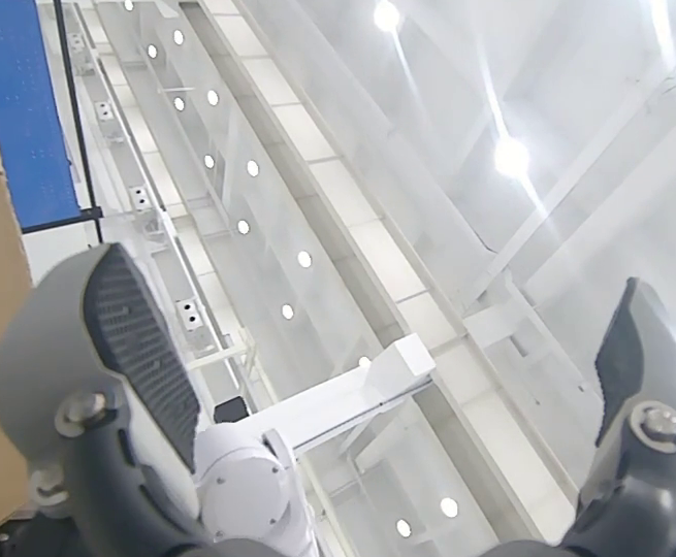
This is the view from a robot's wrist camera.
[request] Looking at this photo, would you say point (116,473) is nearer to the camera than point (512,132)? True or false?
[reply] true
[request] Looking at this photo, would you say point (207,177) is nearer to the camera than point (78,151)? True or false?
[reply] false
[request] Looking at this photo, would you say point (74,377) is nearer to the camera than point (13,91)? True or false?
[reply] true
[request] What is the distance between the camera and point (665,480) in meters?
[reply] It's roughly 0.07 m from the lens.
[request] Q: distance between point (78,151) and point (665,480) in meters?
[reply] Roughly 3.13 m.
